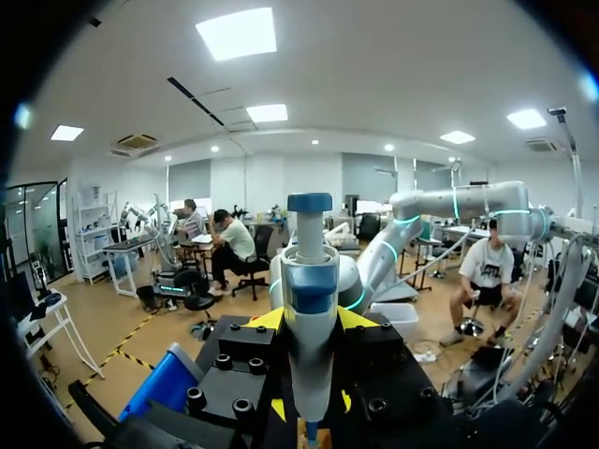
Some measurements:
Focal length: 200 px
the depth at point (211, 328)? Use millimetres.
1636 mm.
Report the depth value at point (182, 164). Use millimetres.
4914 mm.
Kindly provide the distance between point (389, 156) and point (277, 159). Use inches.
129.3 in.
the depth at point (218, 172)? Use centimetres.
503.5 cm.
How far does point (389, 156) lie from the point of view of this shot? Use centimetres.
527.9 cm.
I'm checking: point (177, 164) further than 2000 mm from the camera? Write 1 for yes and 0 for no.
1
